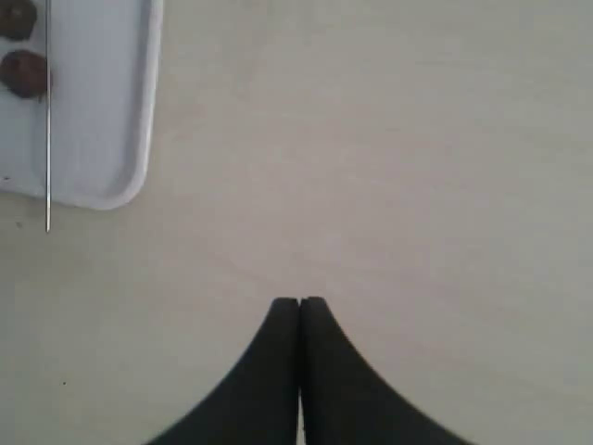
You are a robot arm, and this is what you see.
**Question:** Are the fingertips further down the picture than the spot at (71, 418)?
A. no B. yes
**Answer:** A

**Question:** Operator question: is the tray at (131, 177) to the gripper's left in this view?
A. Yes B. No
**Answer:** A

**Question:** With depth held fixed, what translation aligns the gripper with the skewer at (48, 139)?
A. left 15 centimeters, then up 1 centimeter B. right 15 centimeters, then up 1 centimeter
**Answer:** A

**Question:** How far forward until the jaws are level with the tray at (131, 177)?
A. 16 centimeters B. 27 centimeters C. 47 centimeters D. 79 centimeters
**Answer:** A

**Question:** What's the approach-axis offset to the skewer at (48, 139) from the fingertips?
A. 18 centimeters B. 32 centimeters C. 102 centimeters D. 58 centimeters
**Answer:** A

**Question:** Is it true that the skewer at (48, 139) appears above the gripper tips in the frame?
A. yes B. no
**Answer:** A

